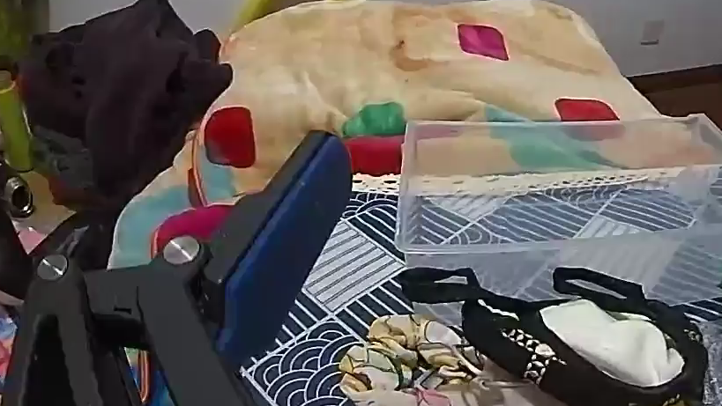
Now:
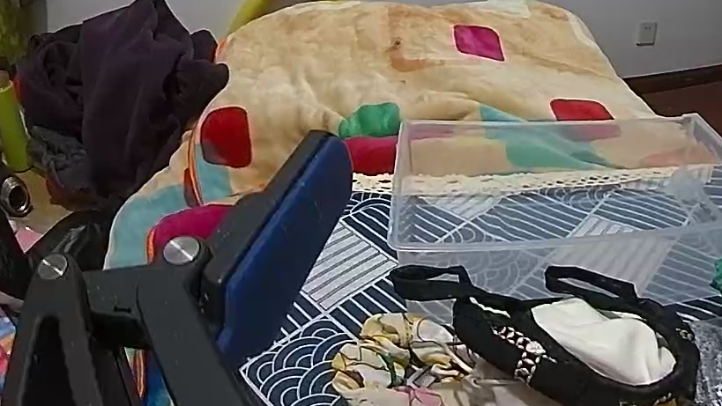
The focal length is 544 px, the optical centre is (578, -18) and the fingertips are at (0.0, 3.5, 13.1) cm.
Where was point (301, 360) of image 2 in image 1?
[308, 362]
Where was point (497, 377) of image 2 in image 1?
[506, 379]
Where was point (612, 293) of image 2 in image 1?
[620, 294]
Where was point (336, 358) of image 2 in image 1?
[343, 360]
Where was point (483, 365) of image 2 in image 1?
[491, 367]
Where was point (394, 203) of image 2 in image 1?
[401, 204]
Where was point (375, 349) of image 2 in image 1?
[382, 350]
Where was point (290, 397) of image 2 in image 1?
[297, 399]
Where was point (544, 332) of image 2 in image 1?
[553, 334]
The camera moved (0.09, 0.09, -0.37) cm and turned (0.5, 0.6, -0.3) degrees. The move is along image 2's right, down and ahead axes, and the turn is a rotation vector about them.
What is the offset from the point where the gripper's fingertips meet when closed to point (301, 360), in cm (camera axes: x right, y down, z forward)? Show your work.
Same point in image 1: (308, 362)
Lens distortion: too large to triangulate
Estimated depth ~ 22.5 cm
Right of the camera ~ -16.0 cm
Down from the camera ~ 21.8 cm
From the fingertips = (right, down, depth) - fingertips = (-16.0, 21.8, 22.5) - (0.0, 3.5, 13.1) = (-16.0, 18.3, 9.4) cm
Between the fingers? no
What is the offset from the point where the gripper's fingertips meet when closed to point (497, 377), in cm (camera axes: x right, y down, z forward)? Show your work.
Same point in image 1: (506, 379)
Lens distortion: significant, but it mostly cancels in the depth
Without the rotation = (506, 379) rotated by (-0.5, -0.6, 0.3) degrees = (498, 387)
Parallax in y = 387 - 377 = 10 px
Pixels from centre = 387 - (-18) = 405 px
Depth = (focal length * move down - pixels from centre * move ahead) / parallax = (544 * 0.09 - 405 * (-0.37)) / 10 = (48.96 - (-149.85)) / 10 = 198.81 / 10 = 19.9 cm
Right of the camera ~ -3.7 cm
Down from the camera ~ 18.1 cm
From the fingertips = (right, down, depth) - fingertips = (-3.7, 18.1, 19.9) - (0.0, 3.5, 13.1) = (-3.7, 14.6, 6.8) cm
Between the fingers? no
